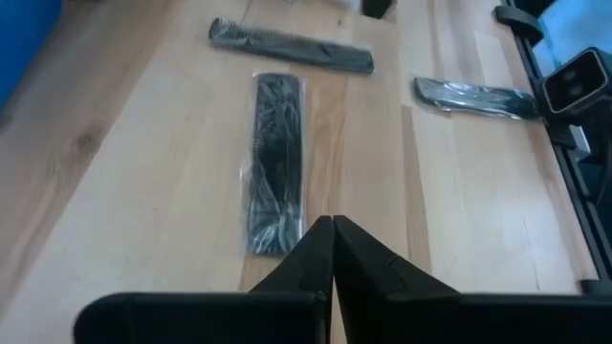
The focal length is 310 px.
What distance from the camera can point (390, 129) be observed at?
0.738 feet

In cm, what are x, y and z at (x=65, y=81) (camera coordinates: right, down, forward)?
(-14.1, -5.4, 17.8)

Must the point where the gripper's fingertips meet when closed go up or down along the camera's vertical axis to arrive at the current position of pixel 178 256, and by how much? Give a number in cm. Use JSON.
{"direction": "down", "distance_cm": 2.0}

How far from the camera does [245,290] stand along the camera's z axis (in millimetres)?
149

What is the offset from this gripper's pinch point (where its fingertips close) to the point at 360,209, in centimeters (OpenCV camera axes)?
(2.1, 0.2, 7.7)

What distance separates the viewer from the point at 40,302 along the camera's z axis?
0.127 metres

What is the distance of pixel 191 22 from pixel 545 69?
355 mm

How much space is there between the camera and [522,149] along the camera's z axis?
0.827 ft

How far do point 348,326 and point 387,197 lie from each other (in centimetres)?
12.2

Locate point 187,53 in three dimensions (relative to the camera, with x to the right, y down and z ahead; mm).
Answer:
(-82, -84, 211)

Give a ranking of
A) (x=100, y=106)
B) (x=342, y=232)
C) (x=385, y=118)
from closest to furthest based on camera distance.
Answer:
(x=342, y=232)
(x=100, y=106)
(x=385, y=118)

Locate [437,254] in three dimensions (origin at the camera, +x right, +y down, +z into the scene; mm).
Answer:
(78, 48, 185)

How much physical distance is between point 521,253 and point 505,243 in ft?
0.041

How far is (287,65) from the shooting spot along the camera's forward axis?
229 mm

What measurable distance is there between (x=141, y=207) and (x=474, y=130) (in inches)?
9.57

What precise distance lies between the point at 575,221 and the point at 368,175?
16.6 cm

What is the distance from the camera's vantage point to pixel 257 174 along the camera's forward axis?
180 mm

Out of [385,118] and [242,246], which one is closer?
[242,246]

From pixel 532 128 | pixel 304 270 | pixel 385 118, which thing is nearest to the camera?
pixel 304 270

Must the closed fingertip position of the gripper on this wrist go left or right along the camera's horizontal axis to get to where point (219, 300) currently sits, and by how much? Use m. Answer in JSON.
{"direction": "left", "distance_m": 0.020}

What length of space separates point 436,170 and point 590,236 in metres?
0.127

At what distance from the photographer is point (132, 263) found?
0.142m

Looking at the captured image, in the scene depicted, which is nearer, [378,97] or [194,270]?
[194,270]

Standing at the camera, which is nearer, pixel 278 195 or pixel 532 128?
pixel 278 195

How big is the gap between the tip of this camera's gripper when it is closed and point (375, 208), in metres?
0.086

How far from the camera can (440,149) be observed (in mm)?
228

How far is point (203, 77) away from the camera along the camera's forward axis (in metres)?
0.204
